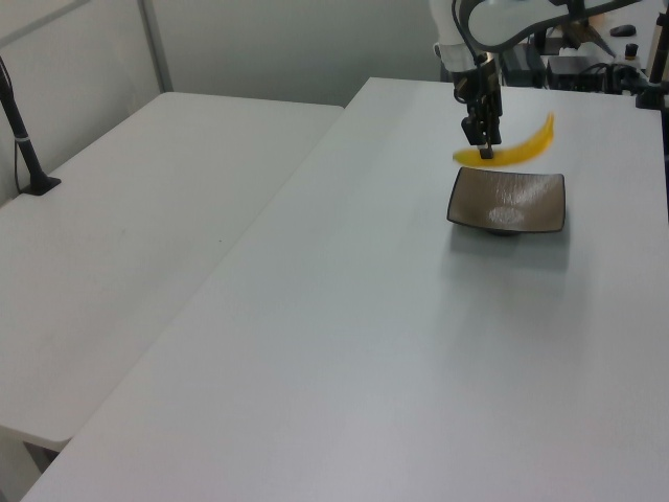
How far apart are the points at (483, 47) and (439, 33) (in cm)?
14.2
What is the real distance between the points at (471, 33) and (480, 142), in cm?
24.6
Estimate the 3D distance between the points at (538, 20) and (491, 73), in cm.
19.5
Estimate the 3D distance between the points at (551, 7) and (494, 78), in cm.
22.3
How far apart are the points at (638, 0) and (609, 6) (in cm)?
3.4
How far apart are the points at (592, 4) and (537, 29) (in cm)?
7.6
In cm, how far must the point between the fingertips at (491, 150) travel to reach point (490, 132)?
3.4
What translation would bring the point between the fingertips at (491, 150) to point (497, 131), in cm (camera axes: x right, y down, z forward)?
0.8, -3.4, -0.5
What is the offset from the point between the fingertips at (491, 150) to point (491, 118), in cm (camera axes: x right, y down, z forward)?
-0.2, -5.7, -1.0
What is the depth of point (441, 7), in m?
1.008
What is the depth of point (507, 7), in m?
0.885
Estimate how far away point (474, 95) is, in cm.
109.2
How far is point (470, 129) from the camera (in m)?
1.107
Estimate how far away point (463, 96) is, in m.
1.104
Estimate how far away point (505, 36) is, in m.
0.908
